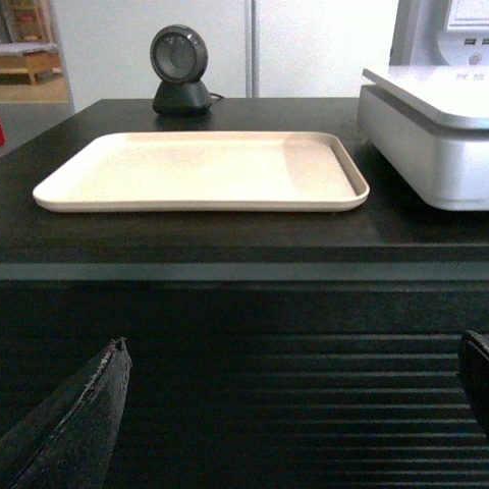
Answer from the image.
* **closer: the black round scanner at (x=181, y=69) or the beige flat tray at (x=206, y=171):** The beige flat tray.
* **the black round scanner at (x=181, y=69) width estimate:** 8.4 centimeters.
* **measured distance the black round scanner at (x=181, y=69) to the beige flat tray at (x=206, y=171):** 30.1 centimeters.
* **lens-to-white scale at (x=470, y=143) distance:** 29.7 centimeters.
